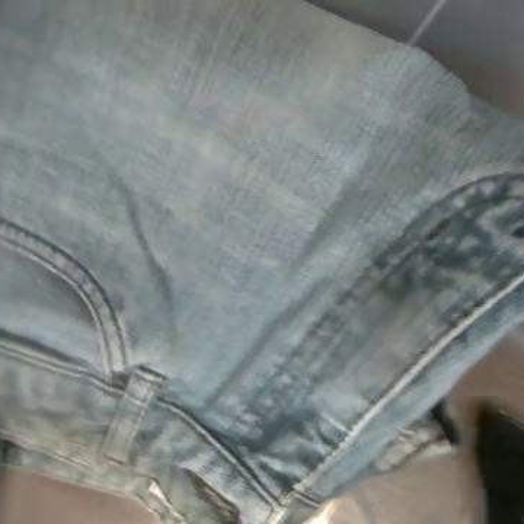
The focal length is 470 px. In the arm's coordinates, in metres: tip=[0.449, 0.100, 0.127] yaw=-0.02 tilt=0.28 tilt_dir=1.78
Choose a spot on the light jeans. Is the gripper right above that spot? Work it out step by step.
Light jeans: at (219, 219)
Where the gripper would land: (230, 316)
Offset right in the picture ≈ -0.005 m
Offset up in the picture ≈ 0.037 m
Picture right, in the arm's axes = (cos(yaw), sin(yaw)) = (cos(-0.02), sin(-0.02)) = (1.000, -0.020)
Picture up, in the arm's axes = (-sin(yaw), cos(yaw)) = (0.020, 1.000)
Move = offset right * picture right + offset up * picture up = -0.005 * (1.000, -0.020) + 0.037 * (0.020, 1.000) = (-0.004, 0.037) m
Target = tip + move = (0.449, 0.100) + (-0.004, 0.037) = (0.445, 0.137) m
Length of the move = sqrt((-0.004)^2 + 0.037^2) = 0.037 m
Lined up (within 0.02 m)? 0.037 >= 0.02, so no
